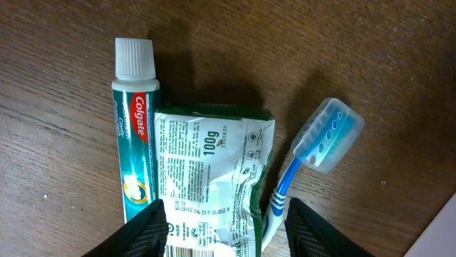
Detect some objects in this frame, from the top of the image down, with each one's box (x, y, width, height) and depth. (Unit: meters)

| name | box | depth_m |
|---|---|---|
| toothpaste tube | [112, 38, 48, 185] | 0.103 |
| blue toothbrush | [261, 98, 103, 153] | 0.114 |

